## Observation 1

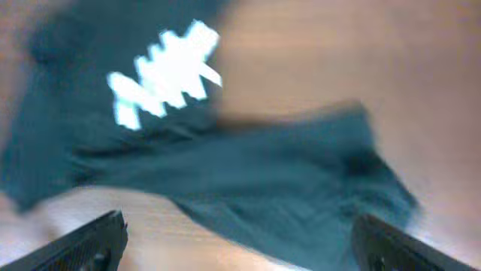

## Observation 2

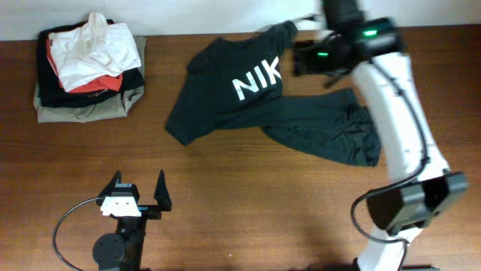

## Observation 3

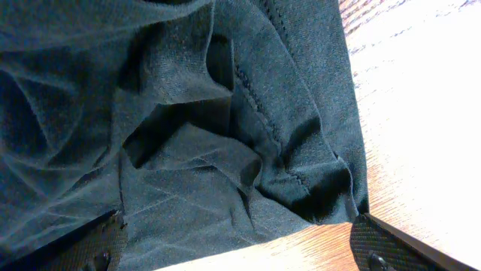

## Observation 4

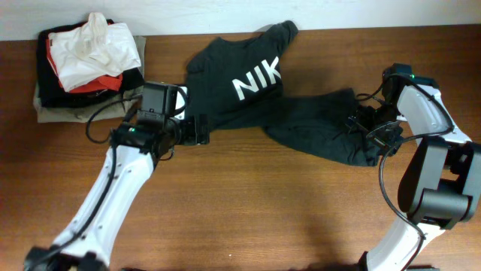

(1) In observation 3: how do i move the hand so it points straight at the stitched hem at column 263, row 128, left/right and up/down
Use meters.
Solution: right: 0.011; up: 0.028
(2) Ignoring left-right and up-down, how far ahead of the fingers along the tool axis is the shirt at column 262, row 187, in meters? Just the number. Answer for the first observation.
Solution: 0.214
